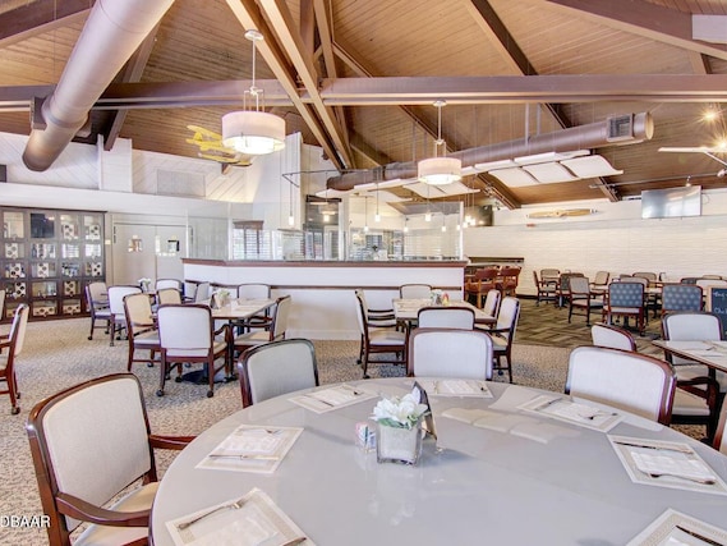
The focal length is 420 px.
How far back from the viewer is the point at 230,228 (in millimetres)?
7971

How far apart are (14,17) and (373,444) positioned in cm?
679

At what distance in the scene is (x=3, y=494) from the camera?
2.39 metres

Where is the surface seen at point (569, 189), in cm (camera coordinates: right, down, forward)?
(565, -229, 1157)

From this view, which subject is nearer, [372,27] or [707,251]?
[372,27]

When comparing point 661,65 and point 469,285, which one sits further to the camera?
point 469,285

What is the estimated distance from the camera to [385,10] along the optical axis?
5832 millimetres

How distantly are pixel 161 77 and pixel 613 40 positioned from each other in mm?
7239

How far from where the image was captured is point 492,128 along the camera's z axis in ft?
29.4

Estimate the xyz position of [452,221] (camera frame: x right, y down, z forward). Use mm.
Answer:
(2150, -1235, 10086)

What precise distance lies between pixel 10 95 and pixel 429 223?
8.54 metres

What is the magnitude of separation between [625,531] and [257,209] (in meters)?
10.4

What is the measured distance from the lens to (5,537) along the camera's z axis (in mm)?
2043

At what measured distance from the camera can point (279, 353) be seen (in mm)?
2120

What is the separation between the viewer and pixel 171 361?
400cm

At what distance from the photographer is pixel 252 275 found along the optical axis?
22.0ft

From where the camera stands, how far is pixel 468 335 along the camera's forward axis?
2.43 meters

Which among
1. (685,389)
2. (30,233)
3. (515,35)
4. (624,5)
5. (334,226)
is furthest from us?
(334,226)

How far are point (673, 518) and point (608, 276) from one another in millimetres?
10851

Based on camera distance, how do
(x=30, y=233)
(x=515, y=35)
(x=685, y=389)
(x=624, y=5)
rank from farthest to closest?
(x=30, y=233) → (x=515, y=35) → (x=624, y=5) → (x=685, y=389)

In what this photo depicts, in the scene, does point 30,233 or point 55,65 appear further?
point 30,233

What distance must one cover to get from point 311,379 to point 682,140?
364 inches

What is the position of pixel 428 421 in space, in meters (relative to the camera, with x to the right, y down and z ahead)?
(0.22, 0.51, 1.44)
